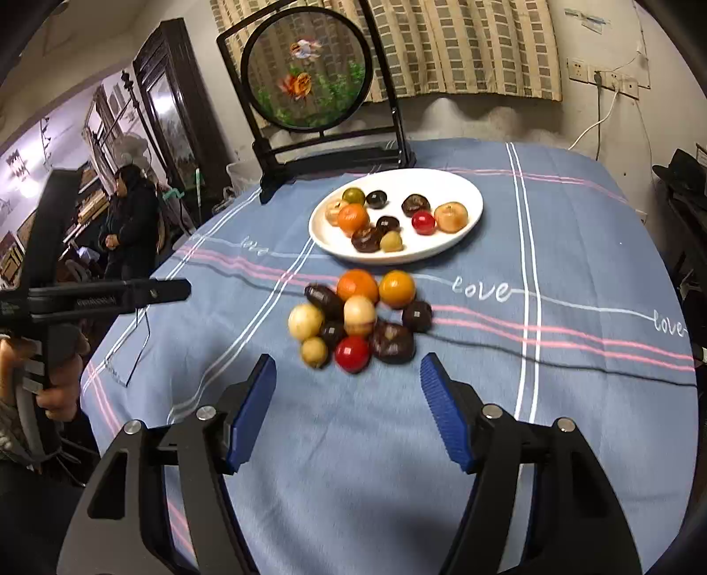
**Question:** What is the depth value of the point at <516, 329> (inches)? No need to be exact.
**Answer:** Estimated at 8 in.

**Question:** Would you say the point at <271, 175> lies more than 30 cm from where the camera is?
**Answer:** yes

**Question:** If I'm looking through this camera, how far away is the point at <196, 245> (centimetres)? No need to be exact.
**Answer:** I'd estimate 53 cm.

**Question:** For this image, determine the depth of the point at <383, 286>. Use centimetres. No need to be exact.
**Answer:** Depth: 28 cm.

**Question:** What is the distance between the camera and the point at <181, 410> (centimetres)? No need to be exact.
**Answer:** The depth is 25 cm.

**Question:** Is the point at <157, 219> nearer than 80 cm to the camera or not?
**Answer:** no

